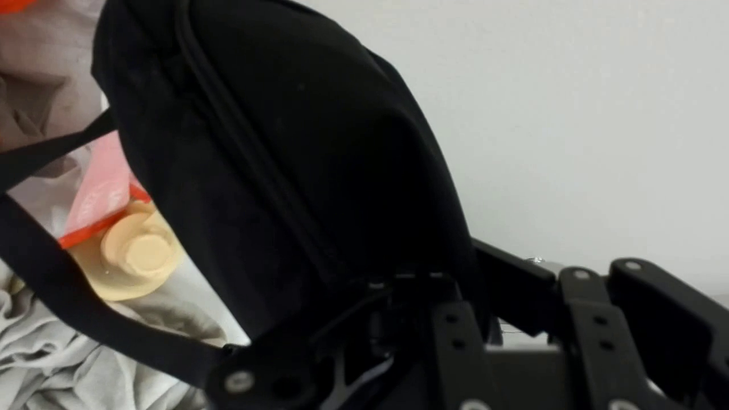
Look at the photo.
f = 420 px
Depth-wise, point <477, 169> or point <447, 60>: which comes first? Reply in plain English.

Between point <477, 169> and point <447, 60>, the one that comes first in depth is point <447, 60>.

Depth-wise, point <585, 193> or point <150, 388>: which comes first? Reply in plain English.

Between point <585, 193> and point <150, 388>, the one that comes first in depth is point <150, 388>.

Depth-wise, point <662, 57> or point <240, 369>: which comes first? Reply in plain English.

Between point <662, 57> and point <240, 369>, the one that comes first in depth is point <240, 369>.

